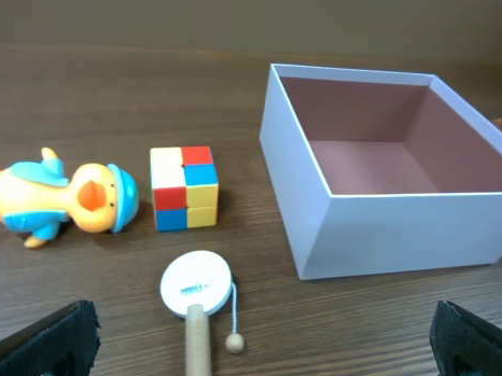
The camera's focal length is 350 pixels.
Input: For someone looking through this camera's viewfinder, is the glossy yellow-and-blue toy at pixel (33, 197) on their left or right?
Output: left
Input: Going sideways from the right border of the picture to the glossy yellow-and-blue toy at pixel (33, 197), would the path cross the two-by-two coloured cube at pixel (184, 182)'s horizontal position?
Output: yes
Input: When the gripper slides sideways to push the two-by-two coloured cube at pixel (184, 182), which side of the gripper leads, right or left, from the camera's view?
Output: left
